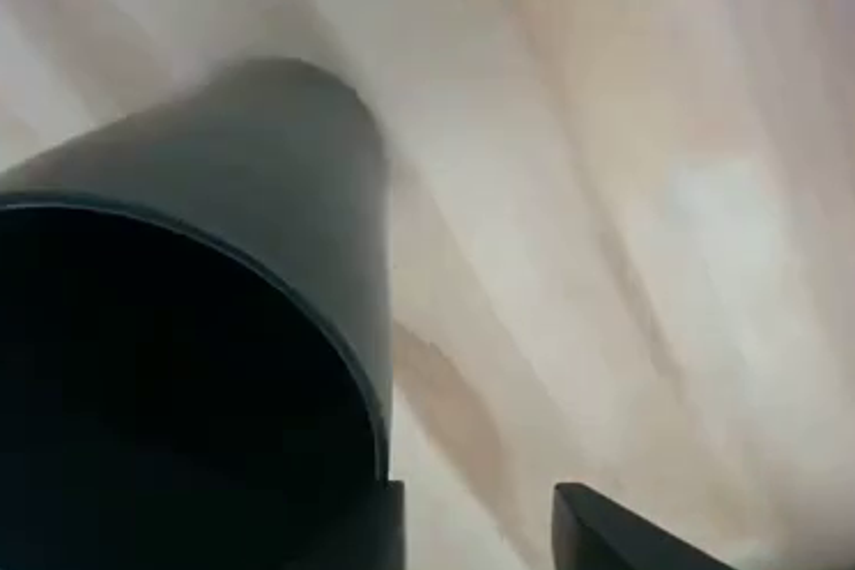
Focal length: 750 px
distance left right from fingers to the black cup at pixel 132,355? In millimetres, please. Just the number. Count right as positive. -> -73
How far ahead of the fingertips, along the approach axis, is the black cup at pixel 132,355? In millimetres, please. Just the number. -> 55
